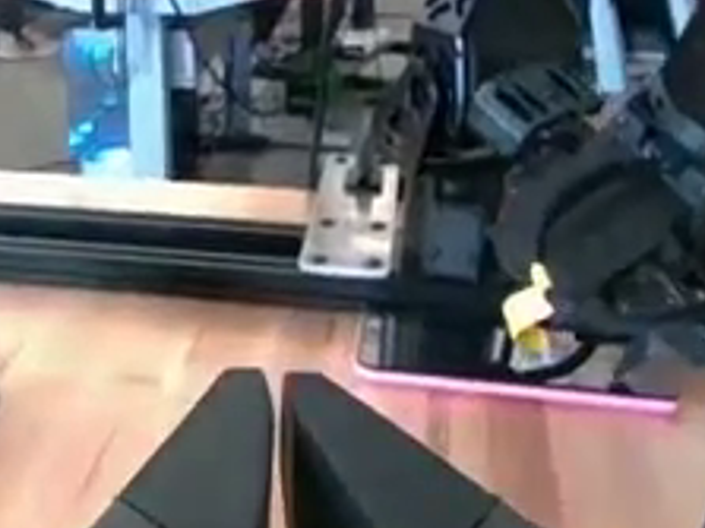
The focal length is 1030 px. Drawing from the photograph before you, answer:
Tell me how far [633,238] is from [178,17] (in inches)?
71.59

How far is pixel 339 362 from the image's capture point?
53.1 centimetres

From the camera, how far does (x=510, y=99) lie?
45.9 centimetres

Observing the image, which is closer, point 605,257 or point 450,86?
point 605,257

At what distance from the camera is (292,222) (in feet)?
2.092

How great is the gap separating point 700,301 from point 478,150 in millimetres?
180

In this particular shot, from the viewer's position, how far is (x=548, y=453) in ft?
1.554

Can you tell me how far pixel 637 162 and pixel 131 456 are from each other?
240 mm

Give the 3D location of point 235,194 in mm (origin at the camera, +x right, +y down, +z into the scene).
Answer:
(-83, -48, 704)

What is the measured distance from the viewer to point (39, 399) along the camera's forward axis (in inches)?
18.95

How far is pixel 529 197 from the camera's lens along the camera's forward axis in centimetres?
39.3

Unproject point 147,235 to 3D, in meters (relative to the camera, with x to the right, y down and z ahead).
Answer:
(-0.126, -0.017, 0.614)

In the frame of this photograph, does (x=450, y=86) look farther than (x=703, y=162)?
Yes

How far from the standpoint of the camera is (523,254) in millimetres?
390

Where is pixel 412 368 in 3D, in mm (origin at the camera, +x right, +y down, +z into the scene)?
(27, 51, 521)

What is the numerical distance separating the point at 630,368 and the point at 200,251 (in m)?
0.238

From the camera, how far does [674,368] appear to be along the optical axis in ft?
1.790

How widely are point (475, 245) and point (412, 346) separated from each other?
0.065 metres

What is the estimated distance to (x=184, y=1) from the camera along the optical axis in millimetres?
1980

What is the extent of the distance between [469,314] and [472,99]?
120mm
